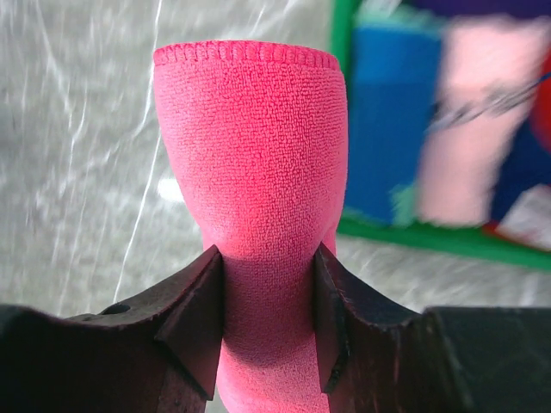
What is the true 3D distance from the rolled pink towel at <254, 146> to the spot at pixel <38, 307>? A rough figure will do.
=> 56 cm
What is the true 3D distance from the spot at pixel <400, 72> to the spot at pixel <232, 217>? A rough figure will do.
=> 15 cm
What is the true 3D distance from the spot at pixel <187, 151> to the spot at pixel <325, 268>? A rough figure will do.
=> 6 cm
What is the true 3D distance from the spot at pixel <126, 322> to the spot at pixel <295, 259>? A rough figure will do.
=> 7 cm
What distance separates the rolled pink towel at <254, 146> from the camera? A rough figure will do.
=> 10 cm
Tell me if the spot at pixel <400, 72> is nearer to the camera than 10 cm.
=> no
